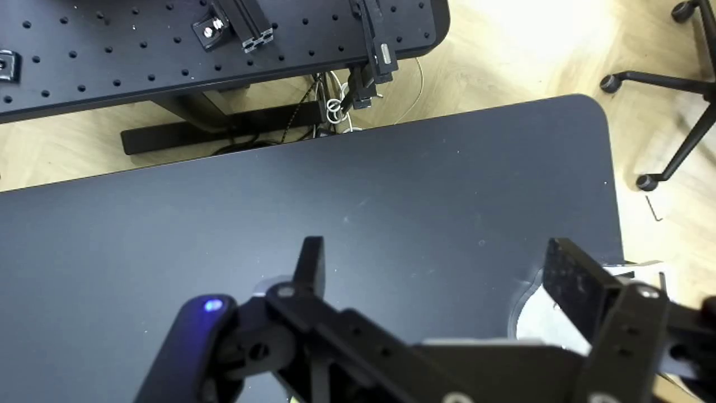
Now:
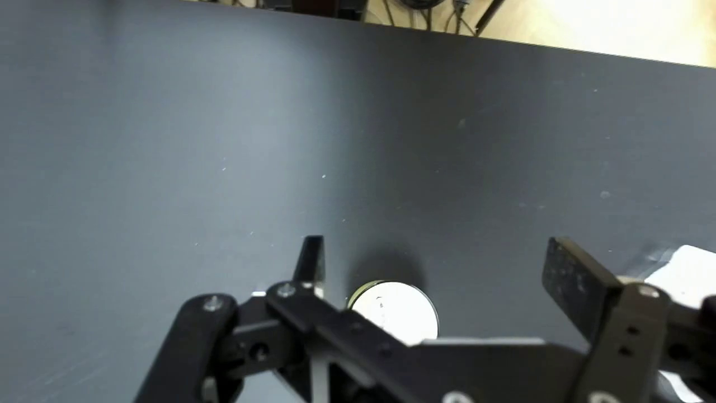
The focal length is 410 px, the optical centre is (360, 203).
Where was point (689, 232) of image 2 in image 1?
hidden
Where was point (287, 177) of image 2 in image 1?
hidden
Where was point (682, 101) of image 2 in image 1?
[532, 136]
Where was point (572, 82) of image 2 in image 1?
[433, 150]
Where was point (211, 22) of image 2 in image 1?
[76, 202]
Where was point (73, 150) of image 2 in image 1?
out of view
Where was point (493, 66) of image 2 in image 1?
[359, 158]
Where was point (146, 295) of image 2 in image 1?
out of view
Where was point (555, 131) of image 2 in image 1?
[427, 201]
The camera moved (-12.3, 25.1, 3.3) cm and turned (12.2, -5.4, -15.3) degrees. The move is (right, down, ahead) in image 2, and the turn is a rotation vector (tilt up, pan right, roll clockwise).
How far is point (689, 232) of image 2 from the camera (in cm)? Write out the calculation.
Match in image 1: hidden, so can't triangulate
Estimated depth ~ 54.6 cm
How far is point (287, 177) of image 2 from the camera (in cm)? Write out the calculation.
Match in image 1: hidden, so can't triangulate
Estimated depth ~ 50.5 cm
